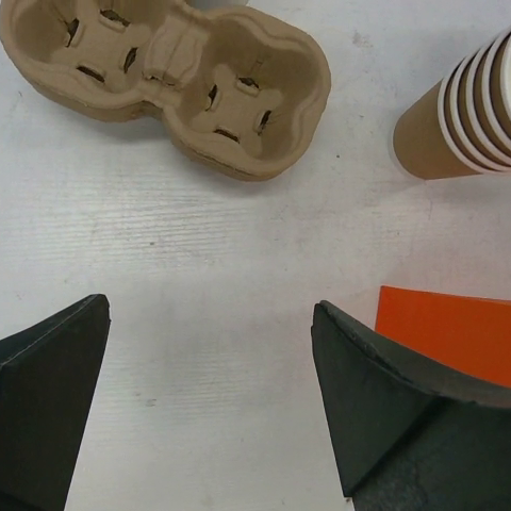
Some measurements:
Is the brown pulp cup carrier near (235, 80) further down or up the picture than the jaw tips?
up

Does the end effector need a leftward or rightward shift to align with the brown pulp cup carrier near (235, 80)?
right

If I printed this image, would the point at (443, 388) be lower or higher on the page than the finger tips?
lower

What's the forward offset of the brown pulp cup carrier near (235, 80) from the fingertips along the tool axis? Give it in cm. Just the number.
22.5

